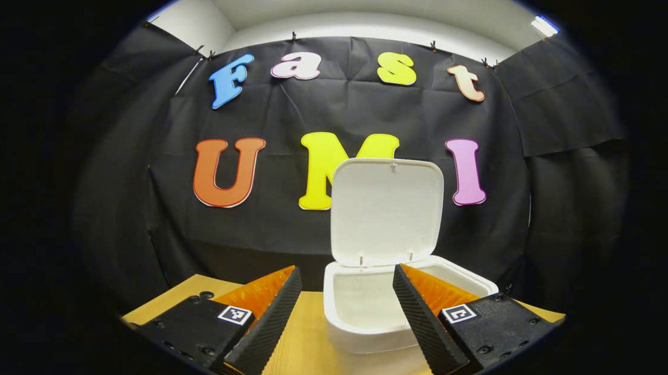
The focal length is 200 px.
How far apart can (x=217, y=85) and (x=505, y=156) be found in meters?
1.298

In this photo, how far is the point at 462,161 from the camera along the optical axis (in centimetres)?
59.1

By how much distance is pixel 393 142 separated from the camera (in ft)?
2.018

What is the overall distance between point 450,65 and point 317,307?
4.131 feet

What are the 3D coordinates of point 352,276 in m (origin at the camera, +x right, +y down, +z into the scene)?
(0.027, 0.158, 0.268)

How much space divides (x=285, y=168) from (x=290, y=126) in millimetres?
163

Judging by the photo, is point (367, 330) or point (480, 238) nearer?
point (367, 330)

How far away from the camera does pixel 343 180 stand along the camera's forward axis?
273mm

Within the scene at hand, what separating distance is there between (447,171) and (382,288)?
53.3 cm

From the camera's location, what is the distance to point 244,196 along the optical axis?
57.5 centimetres

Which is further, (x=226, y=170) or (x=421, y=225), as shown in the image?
(x=226, y=170)

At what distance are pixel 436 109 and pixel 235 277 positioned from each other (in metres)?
1.049

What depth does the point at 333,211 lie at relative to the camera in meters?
0.277

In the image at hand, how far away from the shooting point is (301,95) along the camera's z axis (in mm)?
615

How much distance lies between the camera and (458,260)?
591mm

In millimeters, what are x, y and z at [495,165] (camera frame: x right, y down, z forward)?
(658, -108, 578)

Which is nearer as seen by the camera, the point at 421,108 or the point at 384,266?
the point at 384,266

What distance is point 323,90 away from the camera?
61.9 centimetres

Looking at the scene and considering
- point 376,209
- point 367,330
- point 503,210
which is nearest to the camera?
point 367,330

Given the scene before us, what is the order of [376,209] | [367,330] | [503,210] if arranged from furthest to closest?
[503,210] → [376,209] → [367,330]

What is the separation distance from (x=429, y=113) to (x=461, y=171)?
28.5cm

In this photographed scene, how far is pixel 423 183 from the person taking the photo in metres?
0.275

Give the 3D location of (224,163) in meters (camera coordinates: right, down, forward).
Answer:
(-0.385, -0.096, 0.589)
